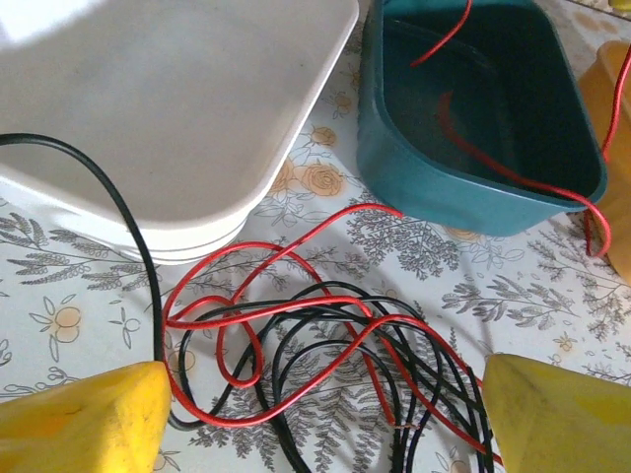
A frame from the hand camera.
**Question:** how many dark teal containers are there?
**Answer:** there is one dark teal container.

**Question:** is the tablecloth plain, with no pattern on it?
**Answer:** no, it has a floral print

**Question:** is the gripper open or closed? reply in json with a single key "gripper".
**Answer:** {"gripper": "open"}

**Question:** Straight-line distance, gripper fingertips to the white tub seen at (198,118) in centimetres? Number only.
**Answer:** 21.4

